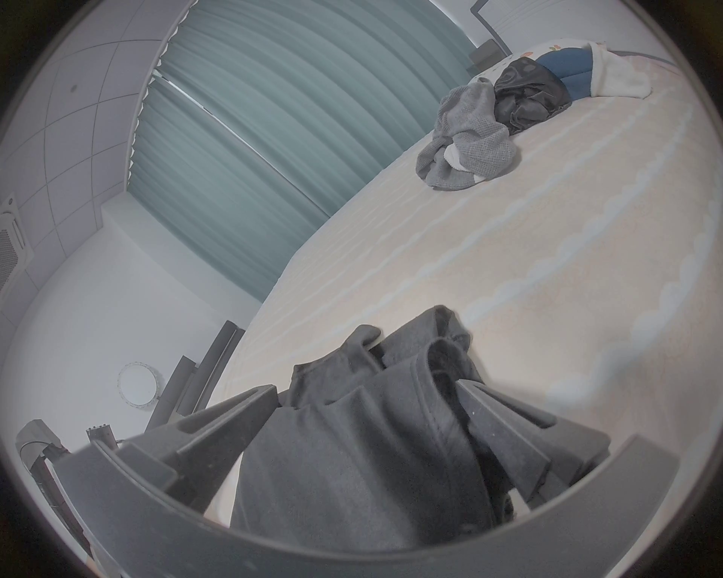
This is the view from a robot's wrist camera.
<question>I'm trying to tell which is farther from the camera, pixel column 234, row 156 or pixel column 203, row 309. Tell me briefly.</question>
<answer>Pixel column 203, row 309 is further away.</answer>
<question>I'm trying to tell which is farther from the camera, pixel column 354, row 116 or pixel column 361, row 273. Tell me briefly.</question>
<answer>Pixel column 354, row 116 is further away.</answer>
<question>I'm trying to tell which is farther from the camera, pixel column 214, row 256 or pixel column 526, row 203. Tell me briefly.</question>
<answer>Pixel column 214, row 256 is further away.</answer>
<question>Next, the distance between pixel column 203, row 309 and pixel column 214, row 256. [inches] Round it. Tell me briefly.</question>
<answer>I'd say 26 inches.</answer>
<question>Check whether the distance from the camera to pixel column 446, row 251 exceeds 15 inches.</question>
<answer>no</answer>
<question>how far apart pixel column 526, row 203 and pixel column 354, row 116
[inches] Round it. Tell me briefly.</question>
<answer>The distance is about 57 inches.</answer>
